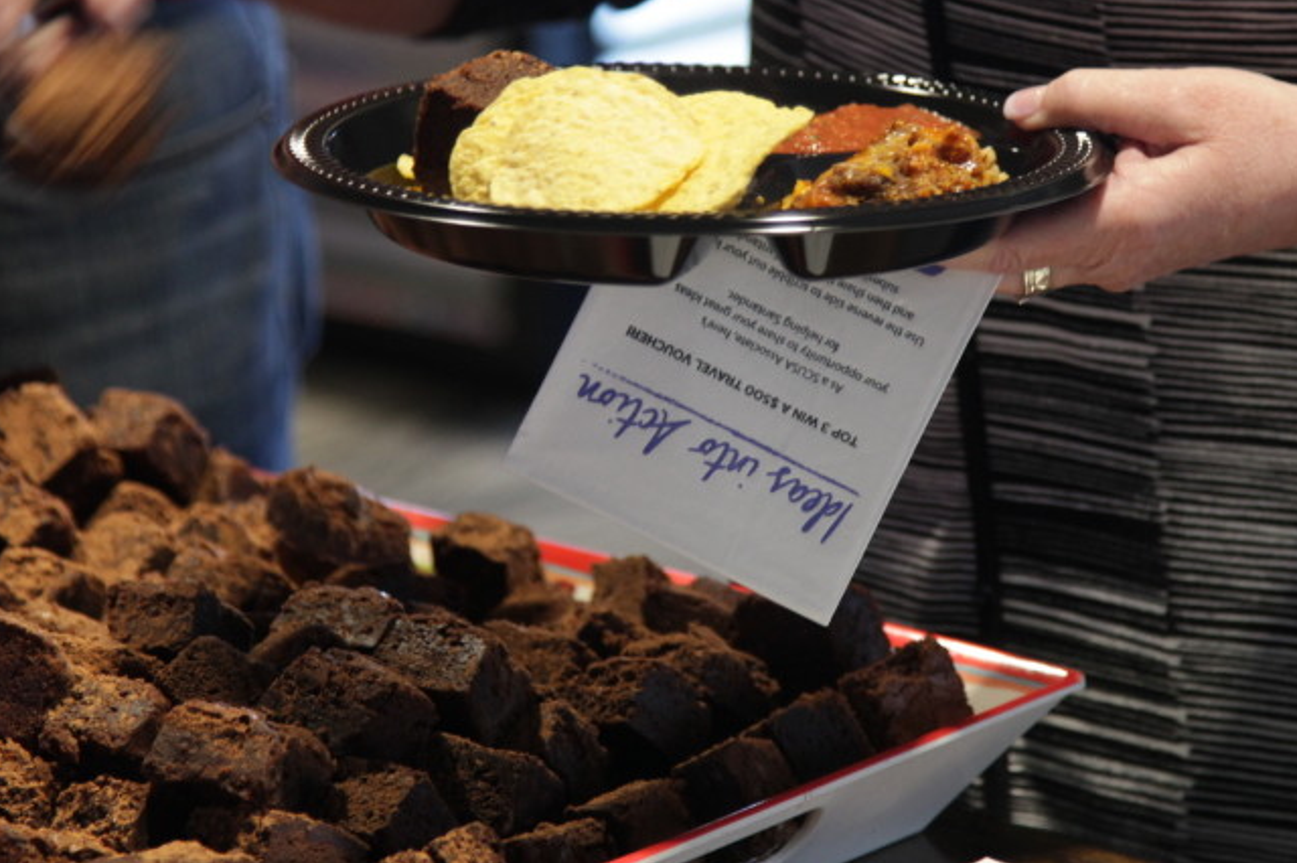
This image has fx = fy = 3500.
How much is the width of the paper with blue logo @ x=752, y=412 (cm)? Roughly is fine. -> 12 centimetres
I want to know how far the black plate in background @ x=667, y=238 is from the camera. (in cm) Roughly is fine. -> 101 centimetres
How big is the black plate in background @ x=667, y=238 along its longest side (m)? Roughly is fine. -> 0.24 metres
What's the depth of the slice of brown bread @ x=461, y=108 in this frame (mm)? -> 1104 millimetres
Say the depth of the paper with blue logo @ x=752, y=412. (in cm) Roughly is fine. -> 112 centimetres
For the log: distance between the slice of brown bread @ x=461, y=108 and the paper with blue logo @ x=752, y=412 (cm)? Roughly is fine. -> 13 centimetres
